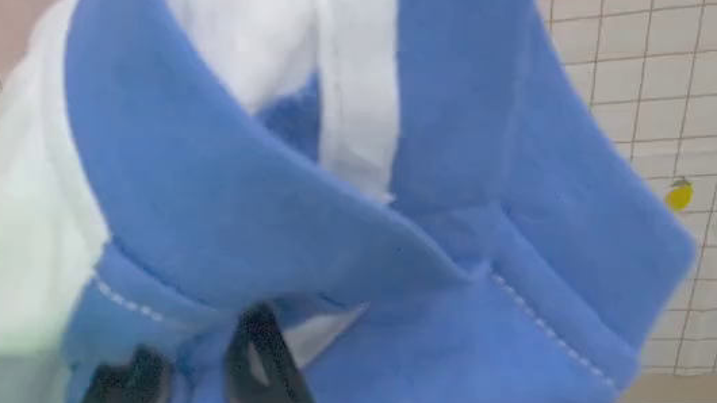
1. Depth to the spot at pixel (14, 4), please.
0.771 metres
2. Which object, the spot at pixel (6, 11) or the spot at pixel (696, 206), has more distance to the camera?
the spot at pixel (696, 206)
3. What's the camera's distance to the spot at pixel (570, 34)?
0.818 metres
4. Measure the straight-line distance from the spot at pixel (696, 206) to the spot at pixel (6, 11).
0.883 metres
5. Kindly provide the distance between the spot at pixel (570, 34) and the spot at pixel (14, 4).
0.651 metres
